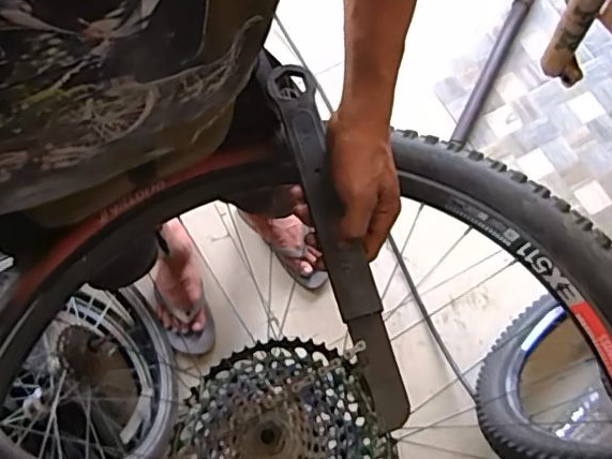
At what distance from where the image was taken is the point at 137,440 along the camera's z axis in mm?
1118

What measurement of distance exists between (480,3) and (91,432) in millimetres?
1366

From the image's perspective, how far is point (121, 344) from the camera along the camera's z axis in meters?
1.232

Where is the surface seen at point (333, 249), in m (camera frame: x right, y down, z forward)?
(0.024, 0.017, 0.527)

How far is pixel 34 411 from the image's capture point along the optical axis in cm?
105.5

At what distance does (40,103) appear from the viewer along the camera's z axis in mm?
305

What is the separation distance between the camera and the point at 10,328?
0.633 m

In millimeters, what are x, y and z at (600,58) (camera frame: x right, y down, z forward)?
(741, -430, 1510)

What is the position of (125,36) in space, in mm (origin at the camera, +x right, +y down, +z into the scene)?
(-85, -91, 287)

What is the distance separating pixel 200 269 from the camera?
131.9 cm

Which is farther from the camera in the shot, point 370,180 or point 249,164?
point 249,164

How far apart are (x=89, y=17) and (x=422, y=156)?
0.453 metres

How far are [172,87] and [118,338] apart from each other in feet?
3.190

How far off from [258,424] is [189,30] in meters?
0.310

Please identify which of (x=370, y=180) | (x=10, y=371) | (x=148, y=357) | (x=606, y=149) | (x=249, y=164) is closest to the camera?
(x=370, y=180)

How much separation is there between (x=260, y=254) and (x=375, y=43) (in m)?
0.932

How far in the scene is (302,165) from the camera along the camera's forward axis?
561mm

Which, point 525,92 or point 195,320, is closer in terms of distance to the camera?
point 195,320

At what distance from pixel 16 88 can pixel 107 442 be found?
3.071 feet

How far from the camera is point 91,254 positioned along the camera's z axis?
2.191 feet

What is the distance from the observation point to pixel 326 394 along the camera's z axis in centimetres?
52.9

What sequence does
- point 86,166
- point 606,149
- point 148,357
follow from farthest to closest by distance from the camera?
point 606,149 → point 148,357 → point 86,166

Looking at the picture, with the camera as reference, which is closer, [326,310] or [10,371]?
[10,371]
